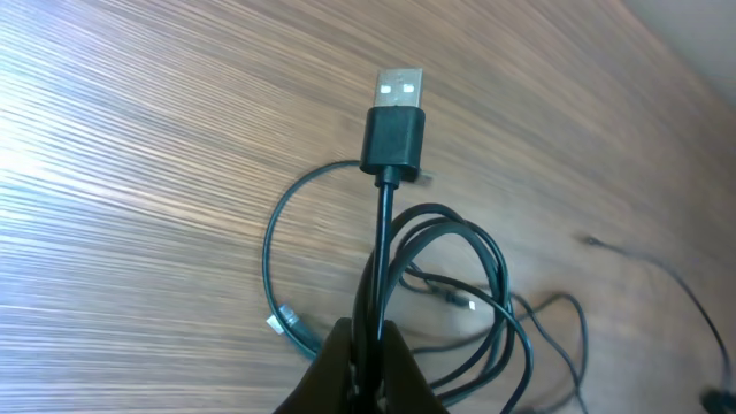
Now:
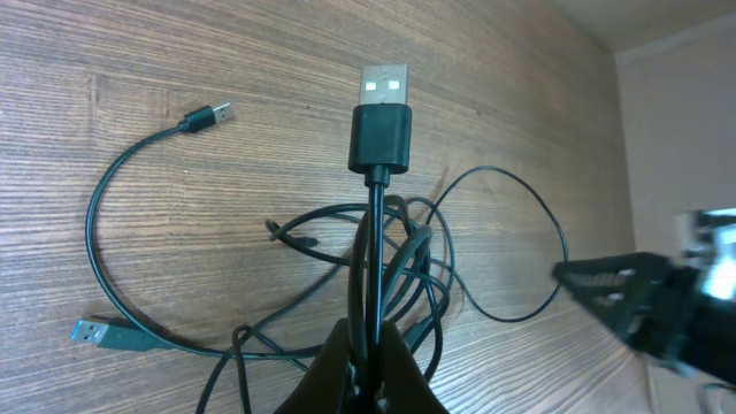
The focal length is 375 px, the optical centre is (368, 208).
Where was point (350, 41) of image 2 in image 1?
[531, 121]
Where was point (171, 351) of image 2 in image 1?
hidden
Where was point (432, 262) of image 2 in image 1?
[561, 348]
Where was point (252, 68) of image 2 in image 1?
[450, 131]
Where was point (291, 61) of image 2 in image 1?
[481, 130]
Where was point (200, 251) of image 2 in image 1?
hidden
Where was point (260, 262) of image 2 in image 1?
[418, 303]
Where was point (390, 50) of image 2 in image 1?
[564, 133]
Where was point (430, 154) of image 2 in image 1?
[581, 240]
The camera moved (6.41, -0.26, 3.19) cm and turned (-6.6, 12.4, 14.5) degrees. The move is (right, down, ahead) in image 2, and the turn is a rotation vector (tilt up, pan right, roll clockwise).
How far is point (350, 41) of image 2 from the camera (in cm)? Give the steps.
In image 1: (531, 121)
Lens distortion: small
Corrected for the turn = (531, 121) rotated by (6.6, -12.4, -14.5) degrees = (416, 53)
Disparity in x = 416 - 350 = 66 px
Pixels from centre = 416 - 368 = 48 px
Depth = (focal length × move right - pixels from centre × move ahead) / disparity = (375 × 6.41 - 48 × 3.19) / 66 = (2403.75 - 153.12) / 66 = 2250.63 / 66 = 34.1 cm
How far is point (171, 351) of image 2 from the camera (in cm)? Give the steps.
In image 1: hidden, so can't triangulate
Depth by eye ≈ 22.2 cm
